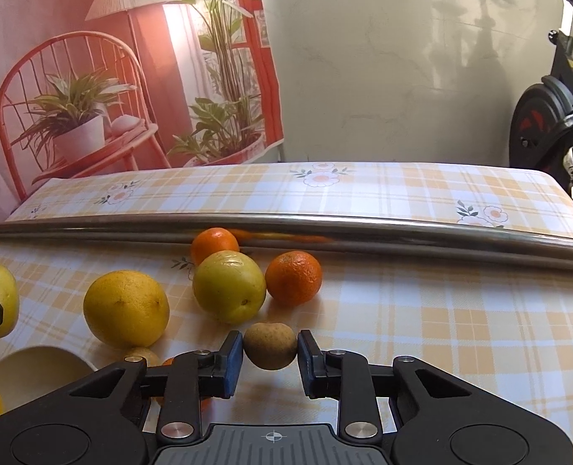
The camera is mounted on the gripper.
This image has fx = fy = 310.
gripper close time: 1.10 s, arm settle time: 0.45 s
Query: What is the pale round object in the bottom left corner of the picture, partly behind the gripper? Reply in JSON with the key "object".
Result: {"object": "white plate"}
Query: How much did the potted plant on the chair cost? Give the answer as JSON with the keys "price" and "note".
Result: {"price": null, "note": "The photo doesn't show what the plant cost, so I can't tell."}
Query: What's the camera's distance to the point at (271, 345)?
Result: around 132 mm
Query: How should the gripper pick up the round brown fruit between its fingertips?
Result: Close the fingers gently around its sides and stop once it is held firmly, so it doesn't get bruised.
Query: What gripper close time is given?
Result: The gripper close time is 1.10 s.
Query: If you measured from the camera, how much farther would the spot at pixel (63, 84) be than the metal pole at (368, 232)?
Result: around 328 mm
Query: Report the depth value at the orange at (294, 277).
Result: around 192 mm
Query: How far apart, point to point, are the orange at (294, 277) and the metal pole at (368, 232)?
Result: around 68 mm
